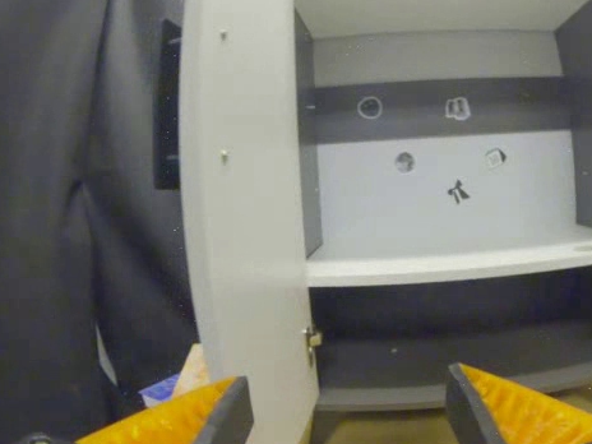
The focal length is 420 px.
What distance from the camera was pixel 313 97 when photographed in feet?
2.44

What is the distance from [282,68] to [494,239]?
0.58m

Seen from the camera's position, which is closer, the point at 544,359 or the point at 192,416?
the point at 192,416

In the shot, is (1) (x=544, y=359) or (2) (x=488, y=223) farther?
(2) (x=488, y=223)

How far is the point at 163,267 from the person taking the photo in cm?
114.8

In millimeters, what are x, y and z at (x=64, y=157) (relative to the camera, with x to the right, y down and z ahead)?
(-663, -184, 1016)

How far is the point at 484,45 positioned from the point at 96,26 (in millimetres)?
1176

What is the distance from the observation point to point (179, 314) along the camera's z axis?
1.18 m

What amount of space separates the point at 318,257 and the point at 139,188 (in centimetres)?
69.0

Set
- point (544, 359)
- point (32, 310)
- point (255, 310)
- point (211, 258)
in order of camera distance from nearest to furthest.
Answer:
point (211, 258), point (255, 310), point (544, 359), point (32, 310)

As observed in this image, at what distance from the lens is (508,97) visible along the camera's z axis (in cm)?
70.0

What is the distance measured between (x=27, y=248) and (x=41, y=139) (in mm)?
327

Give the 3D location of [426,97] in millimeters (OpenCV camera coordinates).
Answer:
(255, -274, 735)

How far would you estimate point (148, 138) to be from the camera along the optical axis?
1.11 m

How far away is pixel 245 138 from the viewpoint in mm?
329

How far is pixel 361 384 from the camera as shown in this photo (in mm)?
552

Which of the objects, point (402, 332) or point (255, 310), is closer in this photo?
point (255, 310)

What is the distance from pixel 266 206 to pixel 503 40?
672 mm

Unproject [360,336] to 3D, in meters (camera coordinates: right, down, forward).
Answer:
(0.114, 0.243, 0.726)

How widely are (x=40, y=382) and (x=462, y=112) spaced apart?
1.26m

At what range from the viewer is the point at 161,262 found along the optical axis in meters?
1.15

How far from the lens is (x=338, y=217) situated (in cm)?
80.5

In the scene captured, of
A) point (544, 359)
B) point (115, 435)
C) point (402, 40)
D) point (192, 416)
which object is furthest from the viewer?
point (402, 40)
